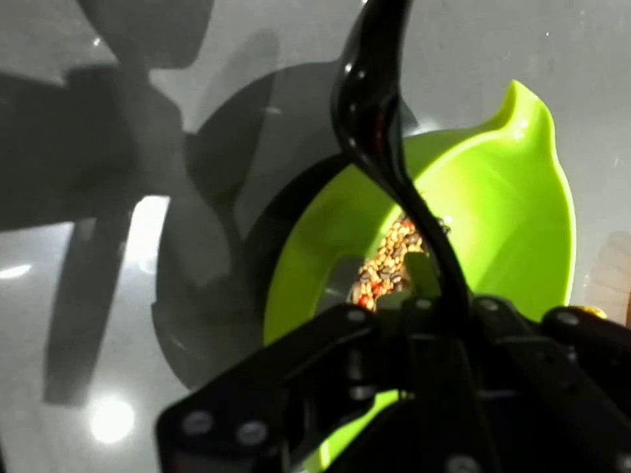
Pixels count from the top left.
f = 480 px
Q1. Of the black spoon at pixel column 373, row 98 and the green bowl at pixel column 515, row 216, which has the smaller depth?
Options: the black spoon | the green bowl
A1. the black spoon

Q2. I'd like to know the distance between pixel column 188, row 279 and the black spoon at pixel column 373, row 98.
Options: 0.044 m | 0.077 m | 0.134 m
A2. 0.134 m

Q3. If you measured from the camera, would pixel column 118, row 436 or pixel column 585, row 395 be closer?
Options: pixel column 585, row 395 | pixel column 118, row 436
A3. pixel column 585, row 395

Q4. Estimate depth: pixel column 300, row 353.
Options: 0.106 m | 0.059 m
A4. 0.106 m

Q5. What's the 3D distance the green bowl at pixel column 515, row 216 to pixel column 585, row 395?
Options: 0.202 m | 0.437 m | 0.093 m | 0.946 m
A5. 0.202 m

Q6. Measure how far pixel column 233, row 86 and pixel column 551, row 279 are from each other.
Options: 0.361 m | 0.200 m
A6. 0.200 m

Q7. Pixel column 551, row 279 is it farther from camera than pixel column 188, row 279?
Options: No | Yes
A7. Yes

